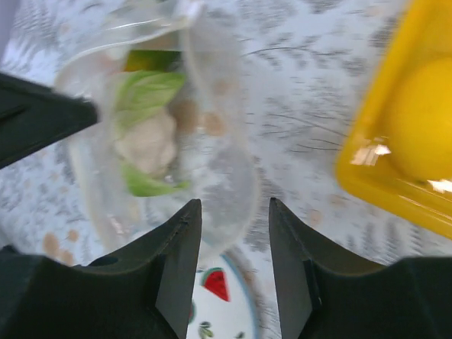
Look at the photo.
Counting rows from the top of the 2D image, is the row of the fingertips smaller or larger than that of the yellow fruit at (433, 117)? larger
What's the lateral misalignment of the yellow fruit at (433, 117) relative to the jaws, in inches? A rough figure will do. right: 5 in
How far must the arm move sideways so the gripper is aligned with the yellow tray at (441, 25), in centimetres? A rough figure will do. right: 16 cm
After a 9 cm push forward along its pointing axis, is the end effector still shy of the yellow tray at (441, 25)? yes
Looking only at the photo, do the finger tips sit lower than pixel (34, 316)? no
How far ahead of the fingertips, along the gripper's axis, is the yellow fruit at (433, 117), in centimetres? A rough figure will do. 6 cm
